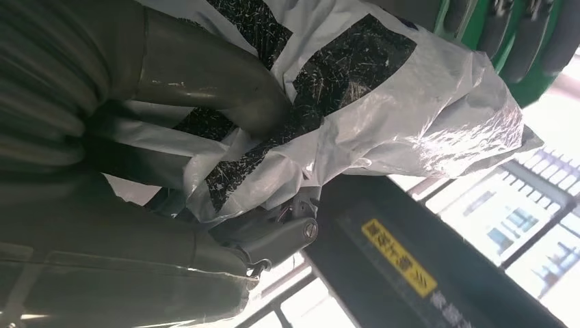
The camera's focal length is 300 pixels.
Looking through the camera, the point at (x=327, y=225) is about 34.3 cm away.
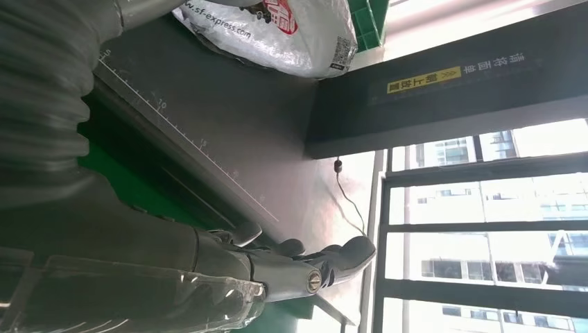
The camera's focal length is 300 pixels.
Looking through the camera, the point at (x=302, y=178) is about 42.5 cm away.
